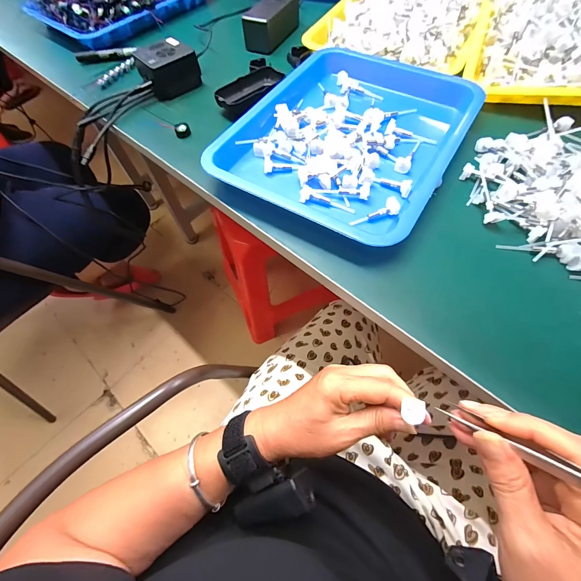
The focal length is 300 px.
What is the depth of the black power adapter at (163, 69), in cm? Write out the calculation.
Endpoints: (139, 74), (196, 55)
Physical span ≈ 9.6 cm
Span in pixels = √((196 − 139)² + (74 − 55)²) = 60 px
Distance = focal length × physical span ÷ span in pixels = 300 × 9.6 ÷ 60 = 48.0 cm
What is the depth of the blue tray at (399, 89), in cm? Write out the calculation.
Endpoints: (222, 132), (418, 220)
Physical span ≈ 28.5 cm
Span in pixels = √((418 − 222)² + (220 − 132)²) = 215 px
Distance = focal length × physical span ÷ span in pixels = 300 × 28.5 ÷ 215 = 39.8 cm
